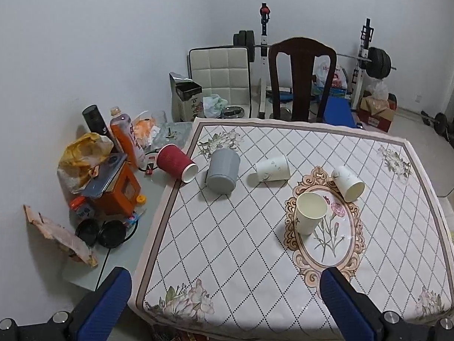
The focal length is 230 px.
As the image shows it, is the red ribbed cup seen at (171, 159) left or right of the white paper cup seen at (310, 208)? Left
Is the grey cup seen at (221, 178) too wide for a parallel gripper with a 50 millimeters stroke? True or false? True
is the red ribbed cup seen at (171, 159) more than 100 millimeters across
True or false? False
What horizontal direction, left or right, takes the white paper cup seen at (310, 208) to the orange box seen at (118, 199) in this picture? Left
To place the grey cup seen at (221, 178) at the orange box seen at (118, 199), which direction across the image would it travel, left or right? Left
